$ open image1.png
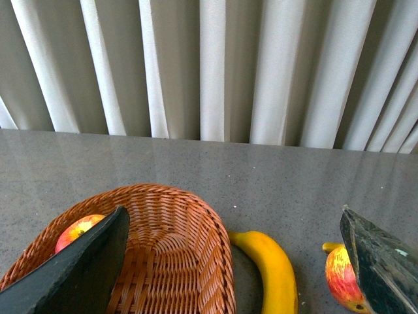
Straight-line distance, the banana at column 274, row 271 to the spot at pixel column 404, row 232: 26.5 cm.
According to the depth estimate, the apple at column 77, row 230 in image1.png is 30.7 cm from the camera.
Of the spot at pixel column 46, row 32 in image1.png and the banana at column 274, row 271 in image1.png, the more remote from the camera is the spot at pixel column 46, row 32 in image1.png.
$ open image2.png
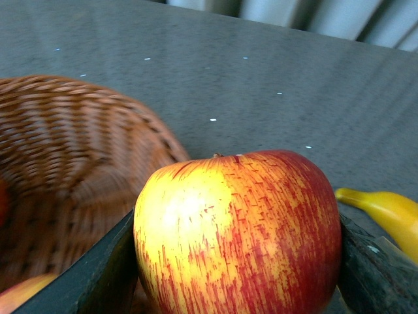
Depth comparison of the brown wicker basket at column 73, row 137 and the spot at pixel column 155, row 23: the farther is the spot at pixel column 155, row 23.
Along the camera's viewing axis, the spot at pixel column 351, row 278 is 7.7 cm out.
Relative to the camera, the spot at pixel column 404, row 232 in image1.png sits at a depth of 42.6 cm.
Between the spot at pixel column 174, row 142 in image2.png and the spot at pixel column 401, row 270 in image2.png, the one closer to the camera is the spot at pixel column 401, row 270 in image2.png.
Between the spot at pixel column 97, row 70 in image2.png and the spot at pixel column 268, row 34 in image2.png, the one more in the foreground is the spot at pixel column 97, row 70 in image2.png.
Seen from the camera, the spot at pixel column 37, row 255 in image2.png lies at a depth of 18.4 cm.
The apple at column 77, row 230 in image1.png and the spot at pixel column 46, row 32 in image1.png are 48.5 cm apart.
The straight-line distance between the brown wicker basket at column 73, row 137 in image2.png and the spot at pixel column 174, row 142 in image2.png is 10.6 cm.
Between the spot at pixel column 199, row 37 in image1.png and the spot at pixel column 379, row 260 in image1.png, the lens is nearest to the spot at pixel column 379, row 260 in image1.png.
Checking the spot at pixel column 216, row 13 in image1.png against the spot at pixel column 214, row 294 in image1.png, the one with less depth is the spot at pixel column 214, row 294 in image1.png.
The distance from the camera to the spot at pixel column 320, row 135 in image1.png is 64.0 cm.
